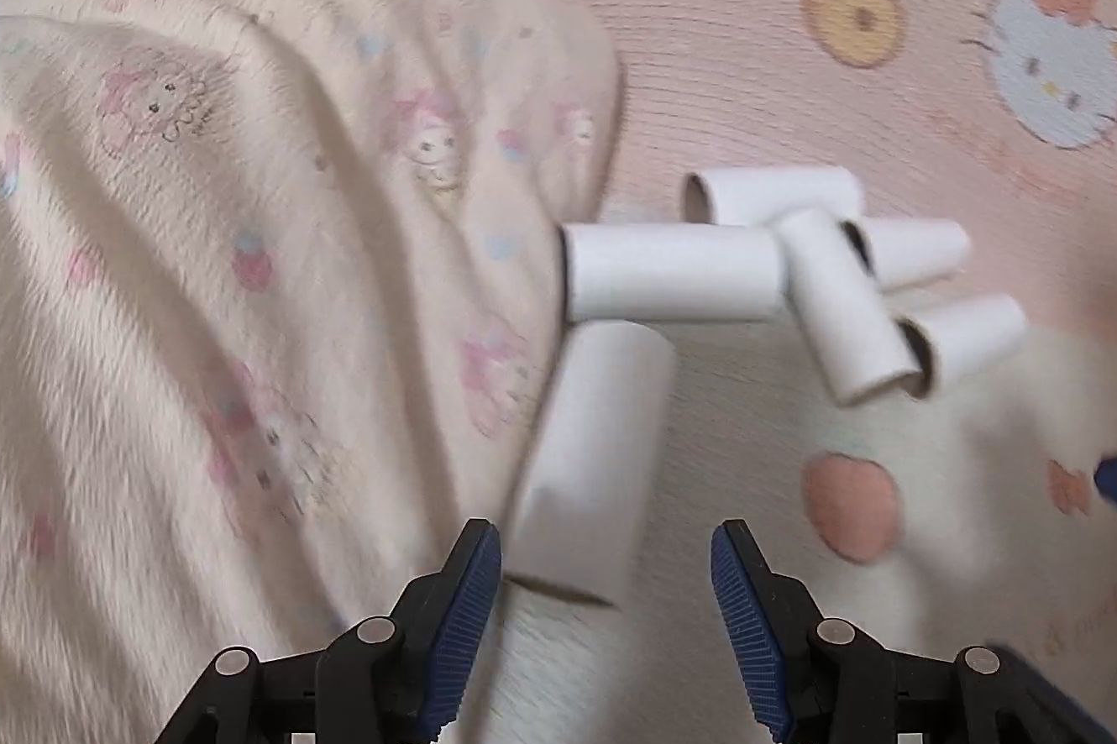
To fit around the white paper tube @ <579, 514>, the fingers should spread 43mm.
